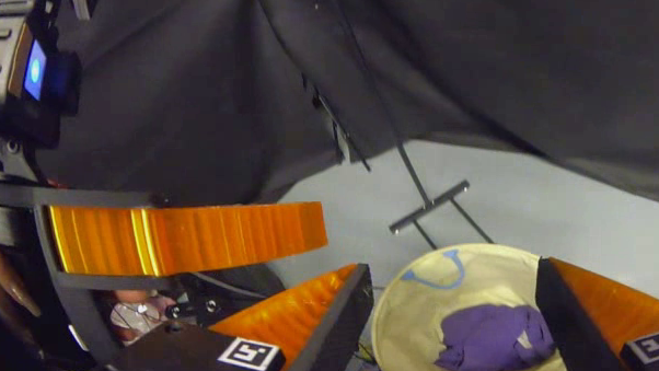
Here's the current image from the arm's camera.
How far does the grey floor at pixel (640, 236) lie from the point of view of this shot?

572 millimetres.

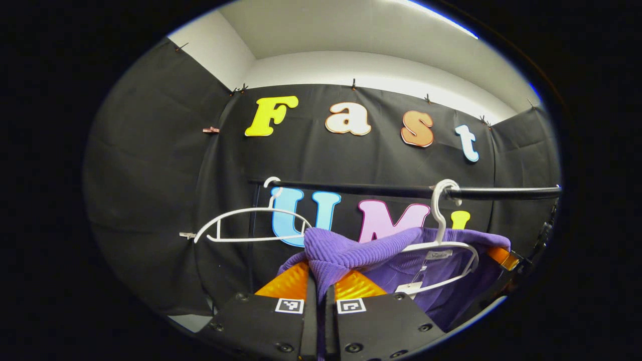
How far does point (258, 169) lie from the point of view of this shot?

795 millimetres.

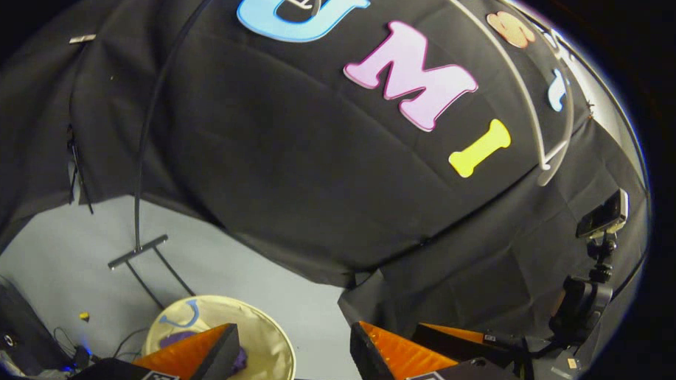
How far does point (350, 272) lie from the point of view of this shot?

931 millimetres.

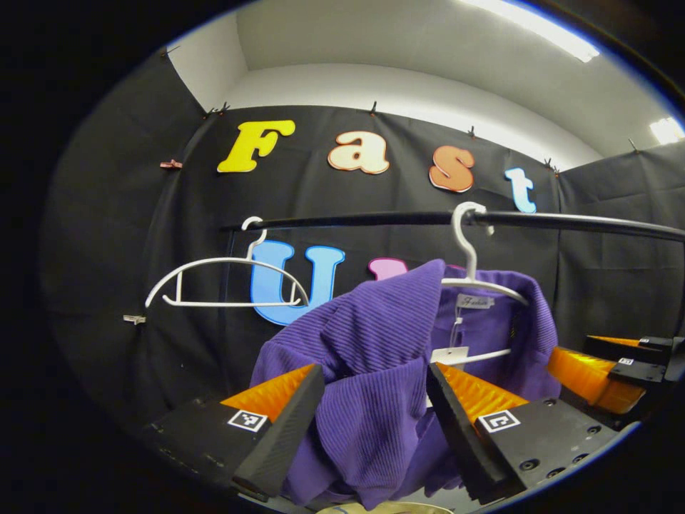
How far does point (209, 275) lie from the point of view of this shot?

759 millimetres.

